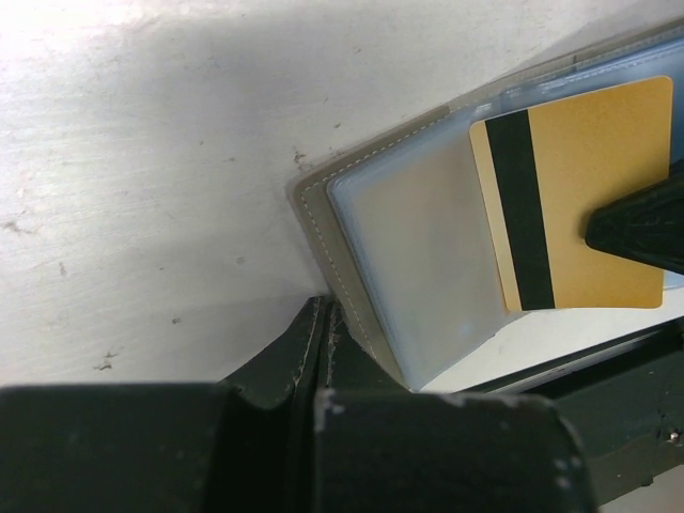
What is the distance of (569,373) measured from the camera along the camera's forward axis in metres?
0.234

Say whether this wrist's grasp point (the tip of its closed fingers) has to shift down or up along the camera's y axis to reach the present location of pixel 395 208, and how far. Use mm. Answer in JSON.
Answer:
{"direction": "up", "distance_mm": 35}

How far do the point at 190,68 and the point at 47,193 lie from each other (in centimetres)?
4.9

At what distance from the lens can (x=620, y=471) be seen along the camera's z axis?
0.959 feet

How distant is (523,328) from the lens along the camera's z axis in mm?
194

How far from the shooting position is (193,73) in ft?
0.352

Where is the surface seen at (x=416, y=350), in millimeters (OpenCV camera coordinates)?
(30, 35, 166)

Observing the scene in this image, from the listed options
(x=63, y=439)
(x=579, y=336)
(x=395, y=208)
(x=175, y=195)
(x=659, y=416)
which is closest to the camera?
(x=63, y=439)

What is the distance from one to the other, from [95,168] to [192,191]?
2.5cm

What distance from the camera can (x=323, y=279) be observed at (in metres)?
0.147

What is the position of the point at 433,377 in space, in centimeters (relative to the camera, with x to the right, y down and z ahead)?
(3.9, 4.9, 17.5)

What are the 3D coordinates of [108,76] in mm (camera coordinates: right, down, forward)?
(-57, -45, 102)

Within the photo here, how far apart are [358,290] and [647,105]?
0.103 m

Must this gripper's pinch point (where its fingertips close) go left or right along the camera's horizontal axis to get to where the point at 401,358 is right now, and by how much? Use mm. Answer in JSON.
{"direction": "right", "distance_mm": 29}

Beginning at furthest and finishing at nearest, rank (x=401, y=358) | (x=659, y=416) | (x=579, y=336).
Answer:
(x=659, y=416) → (x=579, y=336) → (x=401, y=358)

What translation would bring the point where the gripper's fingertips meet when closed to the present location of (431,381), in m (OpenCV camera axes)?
(0.043, 0.033, 0.026)

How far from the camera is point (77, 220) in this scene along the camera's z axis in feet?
0.370

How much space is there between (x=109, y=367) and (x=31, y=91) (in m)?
0.083

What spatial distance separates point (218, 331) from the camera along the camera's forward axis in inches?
5.59

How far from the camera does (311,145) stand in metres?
0.126

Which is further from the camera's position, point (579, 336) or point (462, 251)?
point (579, 336)

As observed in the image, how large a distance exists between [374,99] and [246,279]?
69 mm

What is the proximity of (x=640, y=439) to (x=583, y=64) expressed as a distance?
0.265 meters

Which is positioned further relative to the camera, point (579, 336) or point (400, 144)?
point (579, 336)

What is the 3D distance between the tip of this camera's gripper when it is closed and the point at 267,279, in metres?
0.024

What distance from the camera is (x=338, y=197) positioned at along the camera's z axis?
13.3 centimetres
